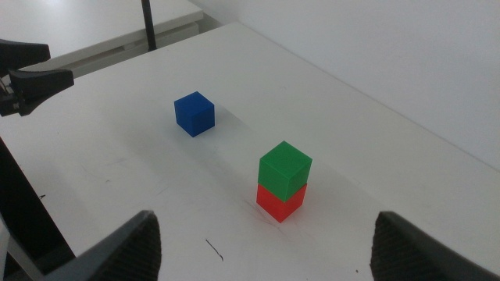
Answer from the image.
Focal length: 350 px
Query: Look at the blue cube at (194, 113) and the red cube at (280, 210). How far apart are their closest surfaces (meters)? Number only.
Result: 0.17
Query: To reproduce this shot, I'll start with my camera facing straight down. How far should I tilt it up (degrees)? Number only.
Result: 44
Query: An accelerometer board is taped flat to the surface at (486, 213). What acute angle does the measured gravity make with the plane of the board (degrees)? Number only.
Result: 90
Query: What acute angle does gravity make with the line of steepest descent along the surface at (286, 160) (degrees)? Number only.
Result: 89
